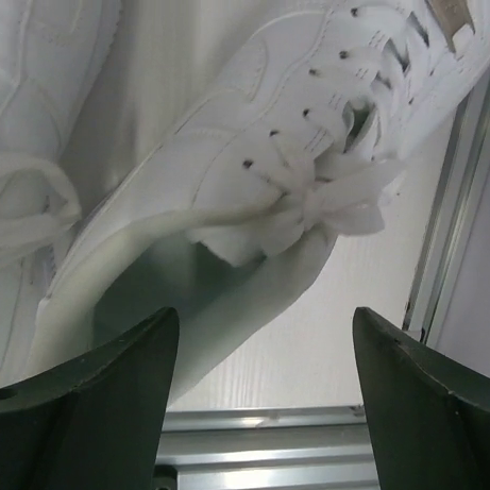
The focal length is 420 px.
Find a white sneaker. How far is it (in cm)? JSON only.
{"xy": [18, 63], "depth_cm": 12.9}
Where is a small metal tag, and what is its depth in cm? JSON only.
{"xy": [453, 15], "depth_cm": 14.2}
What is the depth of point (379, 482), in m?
0.111
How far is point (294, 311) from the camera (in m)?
0.267
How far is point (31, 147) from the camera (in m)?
0.138
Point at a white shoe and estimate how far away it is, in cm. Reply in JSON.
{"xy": [226, 222], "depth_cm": 11.9}
